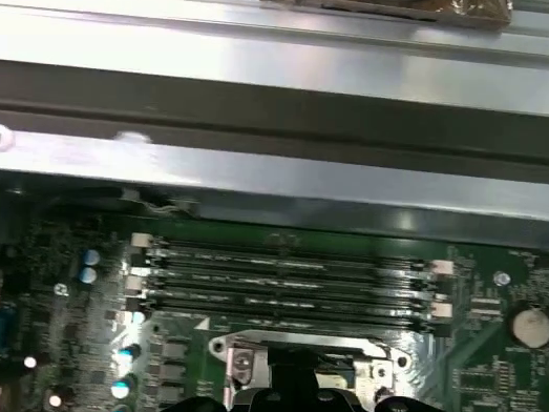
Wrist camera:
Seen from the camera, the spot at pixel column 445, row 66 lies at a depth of 256 mm.
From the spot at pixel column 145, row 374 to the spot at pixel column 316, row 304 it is 94 mm.
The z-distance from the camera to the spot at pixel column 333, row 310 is 216 mm.
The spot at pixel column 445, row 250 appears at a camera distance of 225 mm.
